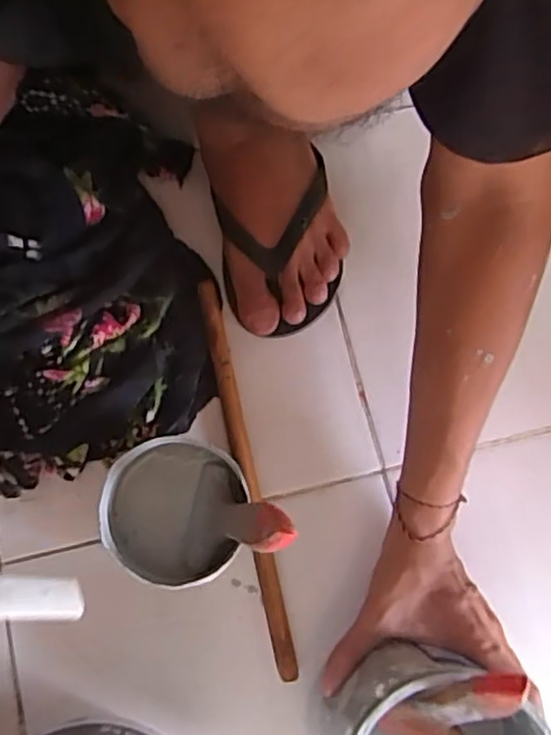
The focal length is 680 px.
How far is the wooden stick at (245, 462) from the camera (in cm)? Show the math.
Opposite edges: (206, 281), (290, 682)
Physical size ≈ 31.8 cm
Size in the image = √((290 - 206)² + (682 - 281)²) = 410 px
Depth = focal length · physical size / size in the image = 680 · 31.8 / 410 = 52.7 cm
